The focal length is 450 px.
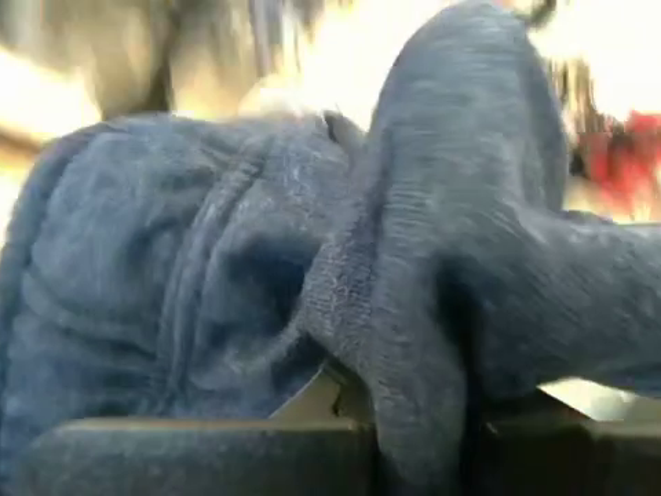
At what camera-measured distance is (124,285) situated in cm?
13.0

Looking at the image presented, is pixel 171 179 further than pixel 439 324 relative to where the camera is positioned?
Yes

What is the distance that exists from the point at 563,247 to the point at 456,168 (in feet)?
0.070

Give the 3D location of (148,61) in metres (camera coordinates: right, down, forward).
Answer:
(-0.223, -0.229, 0.558)

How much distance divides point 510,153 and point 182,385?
0.330 ft

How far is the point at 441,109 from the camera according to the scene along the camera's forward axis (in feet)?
0.257

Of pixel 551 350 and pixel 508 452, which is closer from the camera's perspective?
pixel 508 452

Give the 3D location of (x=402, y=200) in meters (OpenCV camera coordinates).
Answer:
(0.012, -0.008, 0.075)

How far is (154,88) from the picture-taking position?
0.588 m

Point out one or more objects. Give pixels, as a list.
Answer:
- blue-grey garment (322, 277)

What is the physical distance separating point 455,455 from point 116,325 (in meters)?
0.104

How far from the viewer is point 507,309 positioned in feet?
0.225

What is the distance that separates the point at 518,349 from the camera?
0.232 feet

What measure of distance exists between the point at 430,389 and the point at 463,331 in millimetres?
12

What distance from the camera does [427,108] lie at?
0.079 metres

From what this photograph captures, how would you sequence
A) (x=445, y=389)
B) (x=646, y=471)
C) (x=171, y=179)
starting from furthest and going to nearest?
1. (x=171, y=179)
2. (x=445, y=389)
3. (x=646, y=471)

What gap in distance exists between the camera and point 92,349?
0.129m

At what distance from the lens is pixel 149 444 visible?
3.5cm
